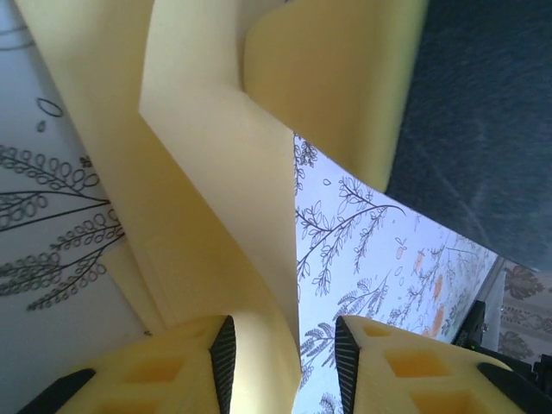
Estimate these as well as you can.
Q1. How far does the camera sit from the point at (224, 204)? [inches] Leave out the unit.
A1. 3.7

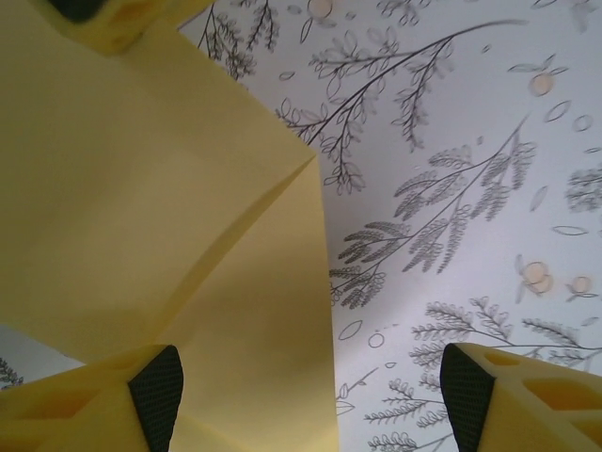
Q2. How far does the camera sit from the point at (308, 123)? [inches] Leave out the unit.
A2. 5.4

